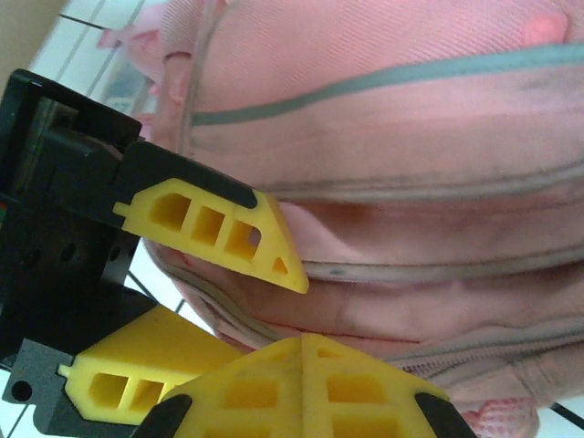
Which one is closer to the lens, the spot at <582, 138> or the spot at <88, 24>, in this image? Return JSON.
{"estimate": "spot at <582, 138>"}
Give me the range from the camera to the spot at <234, 307>. I need it in centimetres. Return JSON.
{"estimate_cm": 16.3}
Tell me how far into the scene the spot at <122, 340> sits, measured from the camera. I need it in centimetres. Return JSON.
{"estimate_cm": 12.0}
How far does the camera sit from the spot at <120, 90> (centimetres)? Return JSON.
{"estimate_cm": 39.7}
i need the depth for the spot at <409, 119>
I need it in centimetres. Return JSON.
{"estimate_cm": 15.5}
Depth reading at the spot at <174, 233> (centimetres)? Return JSON.
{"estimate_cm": 10.6}
